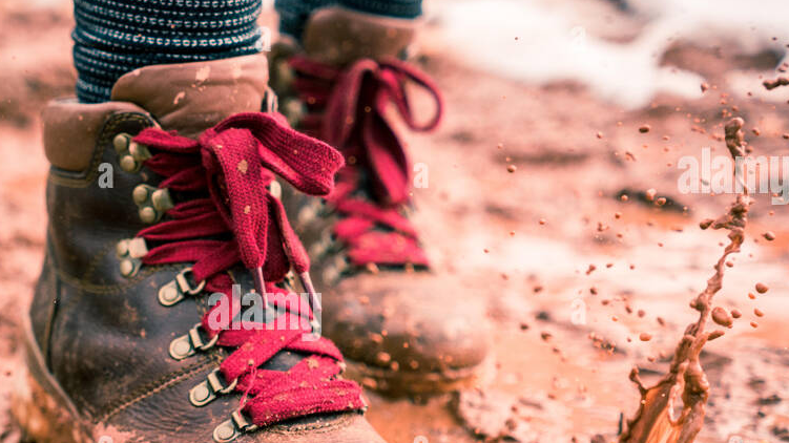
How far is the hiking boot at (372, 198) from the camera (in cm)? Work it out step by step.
Opposite edges: (340, 9), (418, 397)
Actual size ≈ 19.7 cm
Size in pixels = sqrt((418 - 340)^2 + (397 - 9)^2) = 396 px
Focal length ≈ 1200 px
Distance from the camera = focal length * actual size / size in pixels = 1200 * 19.7 / 396 = 59.7 cm
